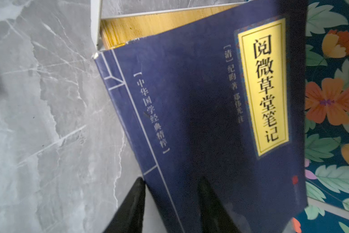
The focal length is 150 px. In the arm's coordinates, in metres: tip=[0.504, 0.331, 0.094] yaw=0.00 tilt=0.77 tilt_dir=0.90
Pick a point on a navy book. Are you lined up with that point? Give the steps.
Navy book: at (202, 107)
Spot straight below the gripper: (168, 184)
Offset right in the picture ≈ 0.019 m
Offset up in the picture ≈ 0.044 m
Picture right, in the arm's axes = (cos(yaw), sin(yaw)) = (cos(0.00), sin(0.00)) = (1.000, 0.000)
Picture up, in the arm's axes = (-sin(yaw), cos(yaw)) = (0.000, 1.000)
Move = offset right × picture right + offset up × picture up = 0.019 × (1.000, 0.000) + 0.044 × (0.000, 1.000) = (0.019, 0.044) m
Target = tip + move = (0.504, 0.331) + (0.019, 0.044) = (0.523, 0.375) m
Distance to move = √(0.019² + 0.044²) = 0.048 m
Lined up (within 0.02 m)? 0.048 ≥ 0.02, so no
